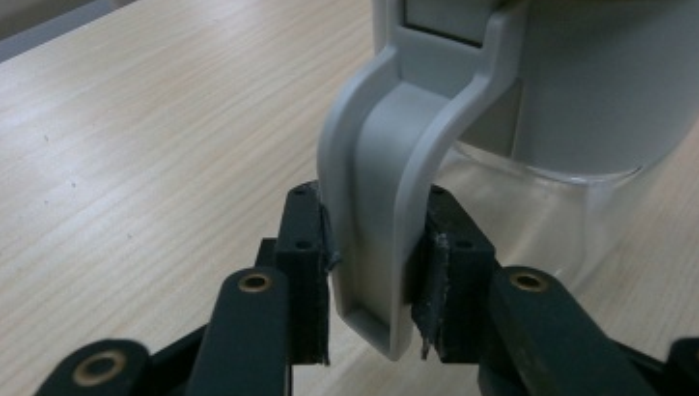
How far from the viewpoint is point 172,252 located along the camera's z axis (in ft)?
0.555

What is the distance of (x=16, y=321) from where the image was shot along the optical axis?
0.155 metres

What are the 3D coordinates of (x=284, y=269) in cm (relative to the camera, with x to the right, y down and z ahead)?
(-1.1, 1.2, 7.2)

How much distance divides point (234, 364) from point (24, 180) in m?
0.226

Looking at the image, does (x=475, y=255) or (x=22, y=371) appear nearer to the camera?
(x=475, y=255)

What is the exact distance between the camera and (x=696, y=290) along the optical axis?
0.137m

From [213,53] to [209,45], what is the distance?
13 mm

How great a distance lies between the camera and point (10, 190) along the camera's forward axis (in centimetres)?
20.7

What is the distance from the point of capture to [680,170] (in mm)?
169

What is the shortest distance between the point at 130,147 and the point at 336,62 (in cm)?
12.8

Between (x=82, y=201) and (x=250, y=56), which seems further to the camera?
(x=250, y=56)

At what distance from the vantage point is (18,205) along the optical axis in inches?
7.83

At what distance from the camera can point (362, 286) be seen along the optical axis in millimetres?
91

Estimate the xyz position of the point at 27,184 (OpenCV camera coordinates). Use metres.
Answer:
(-0.166, -0.007, 0.208)

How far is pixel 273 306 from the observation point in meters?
0.062

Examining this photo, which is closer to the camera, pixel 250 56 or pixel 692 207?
pixel 692 207

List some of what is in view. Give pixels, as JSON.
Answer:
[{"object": "grey lid", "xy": [599, 70]}]

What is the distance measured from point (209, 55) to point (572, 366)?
0.285m
